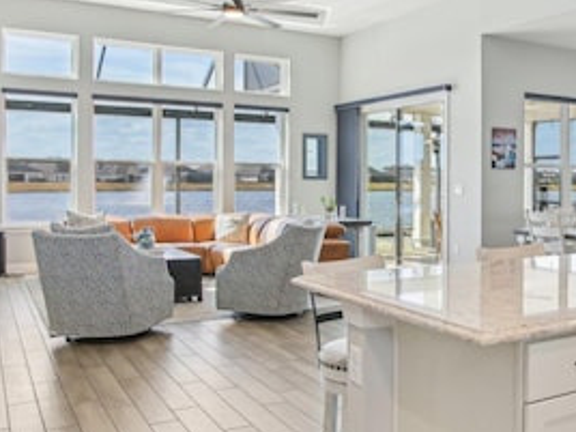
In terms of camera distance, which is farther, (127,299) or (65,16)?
(65,16)

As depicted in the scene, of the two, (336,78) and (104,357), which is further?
(336,78)

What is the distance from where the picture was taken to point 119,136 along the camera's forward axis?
9771mm

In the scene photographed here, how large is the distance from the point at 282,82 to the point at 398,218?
2.75m

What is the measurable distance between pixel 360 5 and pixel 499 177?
3.17 metres

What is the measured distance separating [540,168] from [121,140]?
558 cm

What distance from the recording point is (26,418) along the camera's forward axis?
13.2ft

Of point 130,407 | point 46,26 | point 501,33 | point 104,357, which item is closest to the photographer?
point 130,407

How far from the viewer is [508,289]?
212 cm

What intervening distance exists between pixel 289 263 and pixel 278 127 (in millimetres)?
4802

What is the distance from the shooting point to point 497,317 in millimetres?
1685

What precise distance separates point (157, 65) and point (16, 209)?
2.55 metres

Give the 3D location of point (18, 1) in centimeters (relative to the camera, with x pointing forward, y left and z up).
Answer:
(910, 317, 265)

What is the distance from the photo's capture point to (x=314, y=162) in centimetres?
1049

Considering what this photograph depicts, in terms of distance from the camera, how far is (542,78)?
7590 mm

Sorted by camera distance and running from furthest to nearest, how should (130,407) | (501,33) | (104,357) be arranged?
1. (501,33)
2. (104,357)
3. (130,407)

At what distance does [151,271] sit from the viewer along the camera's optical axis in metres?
5.67

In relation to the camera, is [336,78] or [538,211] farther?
[336,78]

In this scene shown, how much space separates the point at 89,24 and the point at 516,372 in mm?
8820

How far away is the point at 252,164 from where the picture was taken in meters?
10.3

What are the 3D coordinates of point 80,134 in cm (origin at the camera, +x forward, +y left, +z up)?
(953, 256, 108)

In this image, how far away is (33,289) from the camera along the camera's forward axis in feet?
26.8

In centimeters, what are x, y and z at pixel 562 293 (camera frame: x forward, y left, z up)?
(202, -86, -25)
